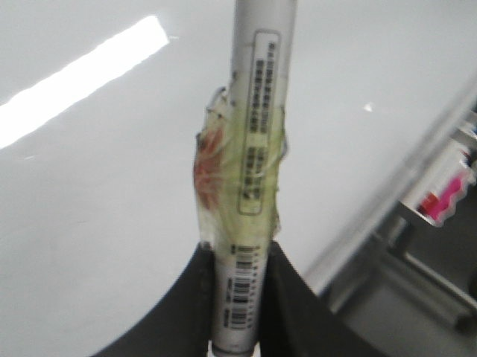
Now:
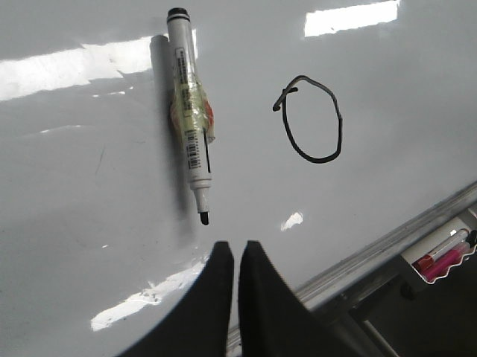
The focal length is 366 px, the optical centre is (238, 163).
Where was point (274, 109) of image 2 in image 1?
hidden
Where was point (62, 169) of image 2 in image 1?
[10, 273]
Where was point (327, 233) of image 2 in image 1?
[292, 230]
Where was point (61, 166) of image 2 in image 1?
[9, 270]
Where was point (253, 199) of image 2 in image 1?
hidden
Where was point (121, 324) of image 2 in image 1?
out of view
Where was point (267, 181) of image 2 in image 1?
hidden
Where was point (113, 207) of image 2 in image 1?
[69, 287]
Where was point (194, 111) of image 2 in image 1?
moved
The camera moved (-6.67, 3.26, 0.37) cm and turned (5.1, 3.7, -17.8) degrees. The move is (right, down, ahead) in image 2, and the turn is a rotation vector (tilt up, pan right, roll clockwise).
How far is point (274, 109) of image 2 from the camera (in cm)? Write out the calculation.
Match in image 1: hidden, so can't triangulate
Estimated depth ≈ 27.8 cm
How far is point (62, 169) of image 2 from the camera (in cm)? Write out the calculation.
Match in image 1: (10, 273)
Lens distortion: small
Corrected for the turn = (10, 273) rotated by (-5.1, -3.7, 17.8) degrees = (-60, 230)
Shift in x = -60 - 62 = -122 px
Pixels from centre = -60 - 238 = -298 px
Depth = (focal length * move right - pixels from centre * move ahead) / shift = (366 * (-6.67) - (-298) * 0.37) / (-122) = (-2441.22 - (-110.26)) / (-122) = -2330.96 / (-122) = 19.1 cm
